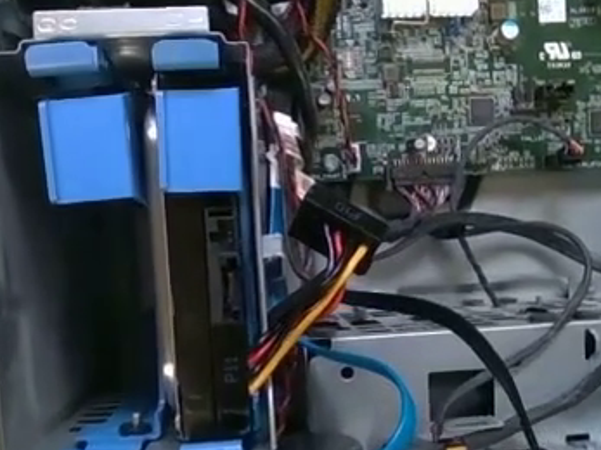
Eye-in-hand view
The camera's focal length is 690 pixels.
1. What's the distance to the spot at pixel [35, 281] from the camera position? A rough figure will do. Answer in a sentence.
In camera coordinates, the spot at pixel [35, 281] has a depth of 0.21 m.
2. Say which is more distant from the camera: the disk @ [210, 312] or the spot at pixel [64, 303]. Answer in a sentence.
In terms of distance to the camera, between the disk @ [210, 312] and the spot at pixel [64, 303] the larger belongs to the spot at pixel [64, 303].
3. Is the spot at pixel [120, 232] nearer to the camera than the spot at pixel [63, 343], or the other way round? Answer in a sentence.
In the comparison between the spot at pixel [63, 343] and the spot at pixel [120, 232], the closer to the camera is the spot at pixel [63, 343].
